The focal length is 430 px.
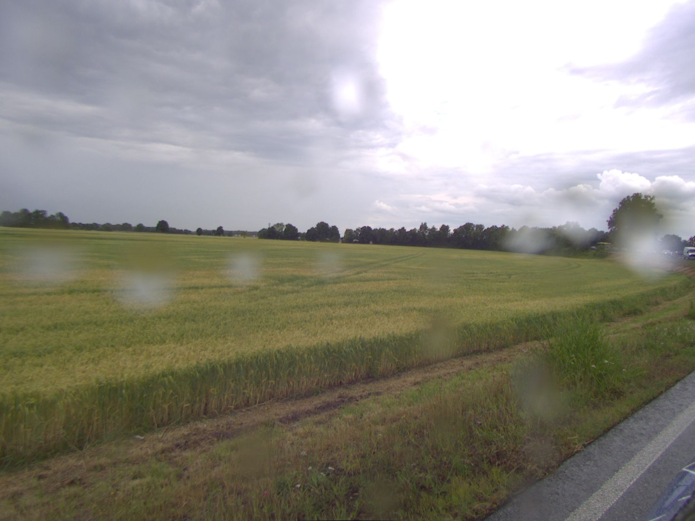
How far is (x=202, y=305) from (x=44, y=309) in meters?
3.89

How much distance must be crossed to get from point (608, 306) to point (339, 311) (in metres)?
10.5

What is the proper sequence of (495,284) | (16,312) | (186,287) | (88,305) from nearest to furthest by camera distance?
(16,312) < (88,305) < (186,287) < (495,284)

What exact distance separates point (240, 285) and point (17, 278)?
30.0ft

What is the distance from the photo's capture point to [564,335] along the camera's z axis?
12082mm

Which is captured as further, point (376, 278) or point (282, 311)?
point (376, 278)

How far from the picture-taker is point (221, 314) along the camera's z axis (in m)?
11.5

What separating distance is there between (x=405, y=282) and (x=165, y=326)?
16.6m

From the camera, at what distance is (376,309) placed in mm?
12873

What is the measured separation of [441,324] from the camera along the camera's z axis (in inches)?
375

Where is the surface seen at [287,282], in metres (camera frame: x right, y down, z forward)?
(-3.02, 1.09, 21.90)

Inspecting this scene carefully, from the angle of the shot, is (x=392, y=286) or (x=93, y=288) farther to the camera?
(x=392, y=286)

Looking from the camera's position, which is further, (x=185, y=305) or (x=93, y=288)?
(x=93, y=288)

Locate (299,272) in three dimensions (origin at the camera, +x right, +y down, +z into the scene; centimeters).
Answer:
(-326, 78, 2934)

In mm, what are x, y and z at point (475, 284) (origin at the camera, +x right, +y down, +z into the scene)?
(7192, 1267, 24068)

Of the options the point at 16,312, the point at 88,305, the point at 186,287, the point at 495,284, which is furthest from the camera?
the point at 495,284

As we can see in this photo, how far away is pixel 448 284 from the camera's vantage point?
23570 millimetres

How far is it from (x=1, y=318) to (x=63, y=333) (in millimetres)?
2728

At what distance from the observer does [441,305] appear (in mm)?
14463

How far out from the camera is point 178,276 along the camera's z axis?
75.0 feet

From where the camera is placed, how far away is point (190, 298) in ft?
46.8

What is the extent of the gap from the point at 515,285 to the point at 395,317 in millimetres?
14891

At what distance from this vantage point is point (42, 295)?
14217 mm
